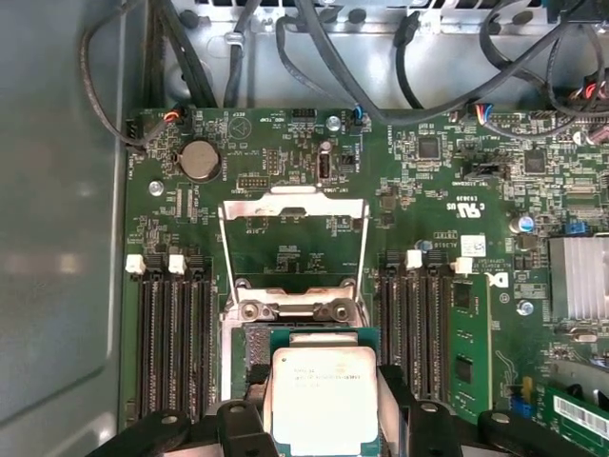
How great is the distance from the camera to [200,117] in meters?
0.20

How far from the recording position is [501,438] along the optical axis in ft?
0.32

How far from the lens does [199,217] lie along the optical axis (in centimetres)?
19.9

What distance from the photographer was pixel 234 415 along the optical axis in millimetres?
104

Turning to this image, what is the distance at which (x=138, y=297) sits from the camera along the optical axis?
0.19 meters

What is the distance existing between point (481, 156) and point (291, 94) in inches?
4.42

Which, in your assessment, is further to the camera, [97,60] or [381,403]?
[97,60]

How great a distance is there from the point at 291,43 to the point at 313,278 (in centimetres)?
13.9

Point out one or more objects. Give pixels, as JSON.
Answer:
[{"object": "cpu cover", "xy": [293, 200]}]

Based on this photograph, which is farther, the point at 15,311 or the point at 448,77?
the point at 448,77

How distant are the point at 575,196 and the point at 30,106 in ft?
0.84

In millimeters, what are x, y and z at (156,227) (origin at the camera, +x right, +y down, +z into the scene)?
(-77, -3, 199)

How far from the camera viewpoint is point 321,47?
5.90 inches

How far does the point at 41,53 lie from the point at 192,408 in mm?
169

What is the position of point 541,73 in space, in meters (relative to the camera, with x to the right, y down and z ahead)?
(0.134, -0.089, 0.208)

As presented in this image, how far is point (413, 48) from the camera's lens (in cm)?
22.1

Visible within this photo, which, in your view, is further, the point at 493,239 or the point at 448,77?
the point at 448,77

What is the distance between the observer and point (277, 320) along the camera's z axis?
19.1 centimetres
